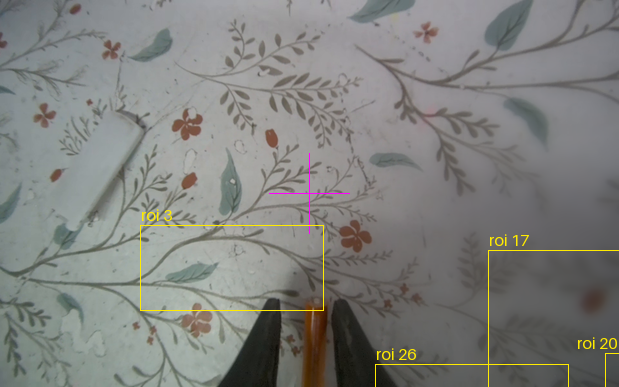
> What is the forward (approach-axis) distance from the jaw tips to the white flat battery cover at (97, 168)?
Something like 48 mm.
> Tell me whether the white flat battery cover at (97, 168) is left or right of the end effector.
It's left for the white flat battery cover at (97, 168).
